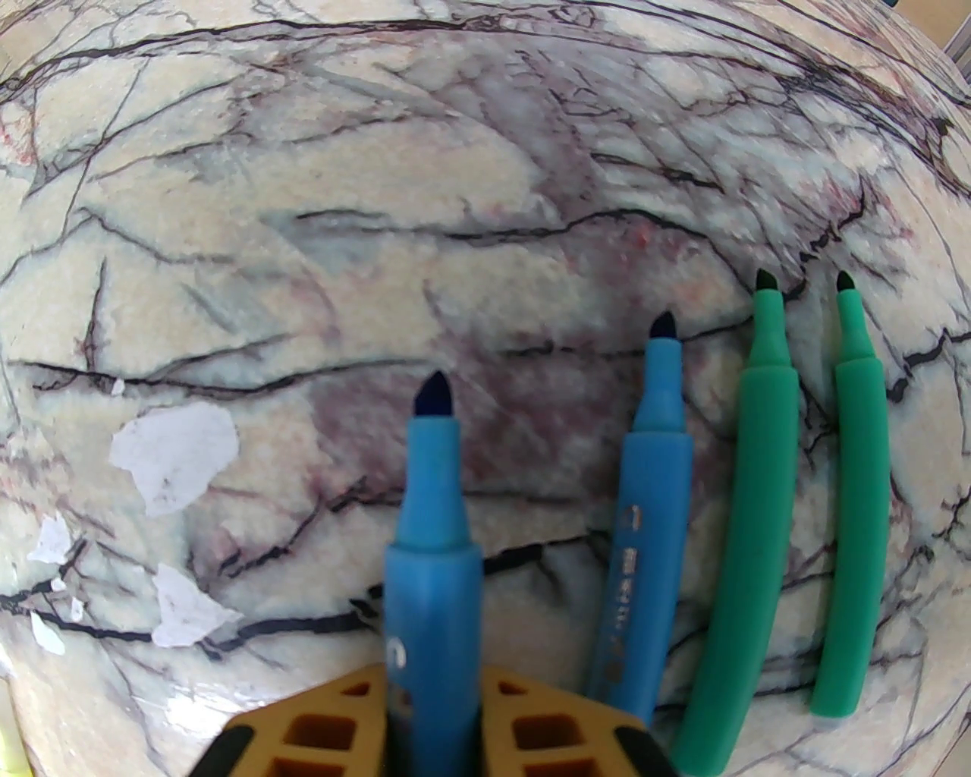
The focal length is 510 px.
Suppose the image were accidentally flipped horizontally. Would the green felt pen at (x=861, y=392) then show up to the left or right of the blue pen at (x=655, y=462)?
left
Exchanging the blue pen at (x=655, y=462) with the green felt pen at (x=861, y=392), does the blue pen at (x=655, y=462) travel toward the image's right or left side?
right
